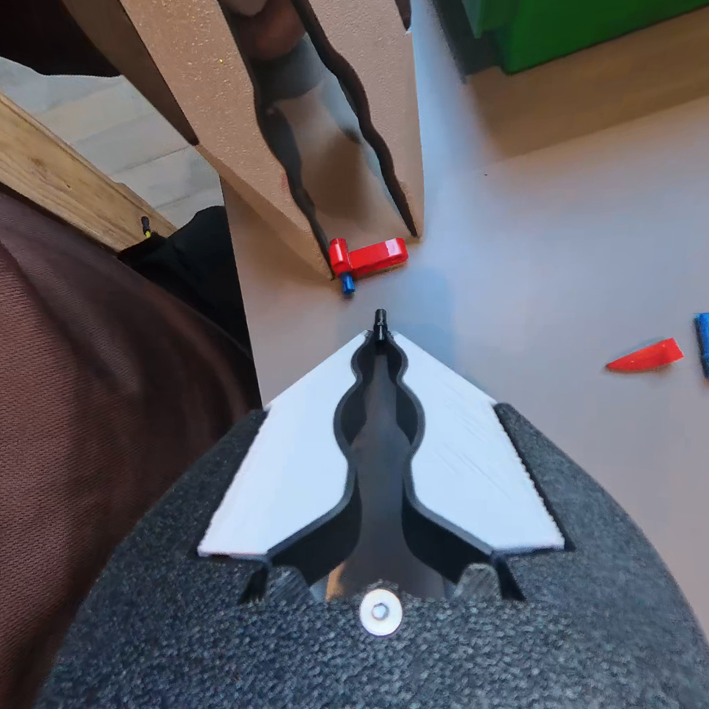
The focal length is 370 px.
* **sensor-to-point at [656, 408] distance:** 12.4 centimeters.
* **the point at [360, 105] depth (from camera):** 13.6 centimeters.
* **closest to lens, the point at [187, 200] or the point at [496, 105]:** The point at [496, 105].
